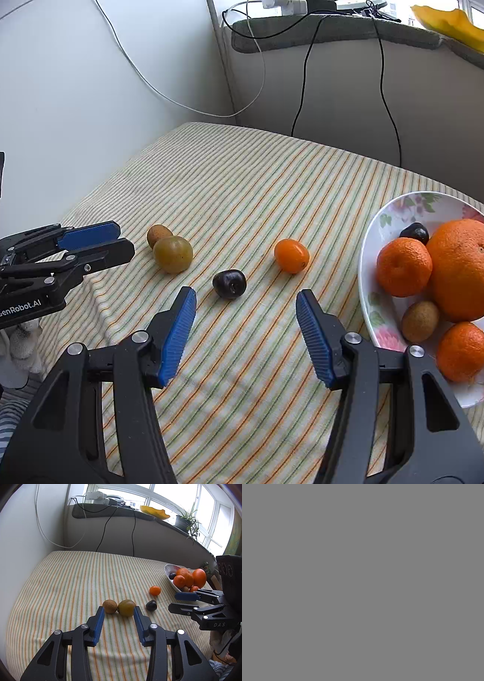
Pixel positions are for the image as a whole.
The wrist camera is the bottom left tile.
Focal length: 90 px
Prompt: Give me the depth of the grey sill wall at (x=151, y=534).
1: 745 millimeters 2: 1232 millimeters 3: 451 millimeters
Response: 3

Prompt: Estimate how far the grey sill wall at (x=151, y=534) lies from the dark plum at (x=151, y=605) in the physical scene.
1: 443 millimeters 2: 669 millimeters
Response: 1

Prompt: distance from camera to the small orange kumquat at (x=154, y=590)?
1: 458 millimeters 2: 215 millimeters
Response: 2

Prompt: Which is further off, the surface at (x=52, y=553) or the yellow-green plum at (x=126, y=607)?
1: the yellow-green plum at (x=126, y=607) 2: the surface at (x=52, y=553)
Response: 2

